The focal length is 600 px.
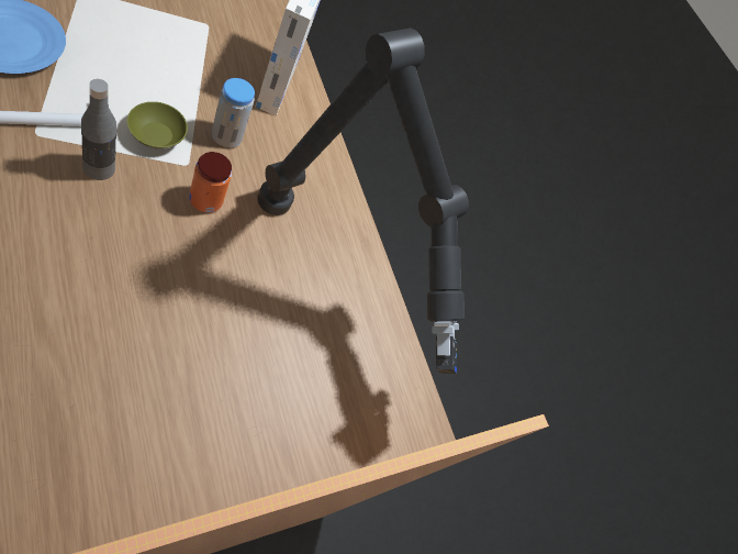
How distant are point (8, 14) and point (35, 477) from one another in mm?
983

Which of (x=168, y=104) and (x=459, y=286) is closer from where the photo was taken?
(x=459, y=286)

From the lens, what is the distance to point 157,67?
1.34 metres

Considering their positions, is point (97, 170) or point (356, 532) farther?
point (356, 532)

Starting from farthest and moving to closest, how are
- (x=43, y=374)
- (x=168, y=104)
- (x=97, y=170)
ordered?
(x=168, y=104) > (x=97, y=170) > (x=43, y=374)

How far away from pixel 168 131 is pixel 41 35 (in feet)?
1.14

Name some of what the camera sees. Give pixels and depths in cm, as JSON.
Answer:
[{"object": "box", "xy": [292, 34], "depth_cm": 121.5}, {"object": "bowl", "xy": [157, 124], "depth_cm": 126.6}, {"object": "jar", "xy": [210, 181], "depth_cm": 113.0}, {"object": "bottle", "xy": [99, 133], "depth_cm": 104.5}]

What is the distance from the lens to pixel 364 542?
1.95 meters

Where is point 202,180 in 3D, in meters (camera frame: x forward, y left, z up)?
(1.128, 0.320, 0.185)

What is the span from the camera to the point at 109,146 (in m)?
1.09

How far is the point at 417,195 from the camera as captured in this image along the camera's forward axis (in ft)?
9.02

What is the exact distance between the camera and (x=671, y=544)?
239.1 centimetres

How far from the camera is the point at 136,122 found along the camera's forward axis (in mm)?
1236

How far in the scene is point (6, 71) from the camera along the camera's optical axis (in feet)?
3.84

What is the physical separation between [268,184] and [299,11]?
34.7 cm

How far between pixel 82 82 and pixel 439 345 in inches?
37.13

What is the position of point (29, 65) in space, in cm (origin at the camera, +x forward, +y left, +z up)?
(120.4, 70.8, 44.1)

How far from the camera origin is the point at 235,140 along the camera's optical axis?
1.29 metres
